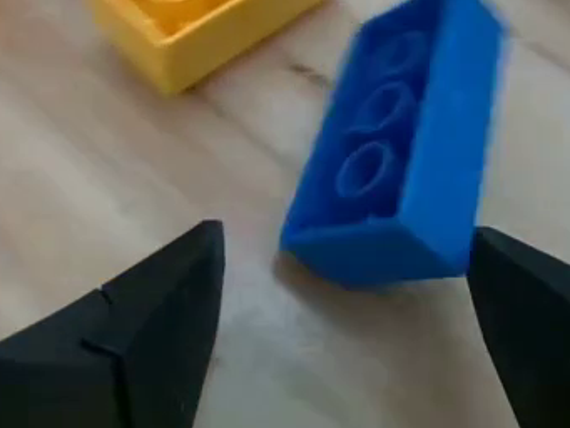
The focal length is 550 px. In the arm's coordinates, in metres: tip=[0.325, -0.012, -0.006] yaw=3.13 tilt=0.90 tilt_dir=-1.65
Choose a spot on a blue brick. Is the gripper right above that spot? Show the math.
Blue brick: at (398, 159)
Going straight down, the gripper lands at: (350, 247)
Gap right in the image ≈ 0.007 m
Gap up in the image ≈ 0.011 m
Image right, in the arm's axes = (cos(yaw), sin(yaw)) = (cos(3.13), sin(3.13)) = (-1.000, 0.012)
Image up, in the arm's axes = (-sin(yaw), cos(yaw)) = (-0.012, -1.000)
Move = gap right * image right + gap up * image up = 0.007 * (-1.000, 0.012) + 0.011 * (-0.012, -1.000) = (-0.007, -0.011) m
Goal = tip + move = (0.325, -0.012) + (-0.007, -0.011) = (0.318, -0.023) m
Length of the move = sqrt((-0.007)^2 + (-0.011)^2) = 0.013 m
Lined up (within 0.02 m)? 0.013 < 0.02, so yes
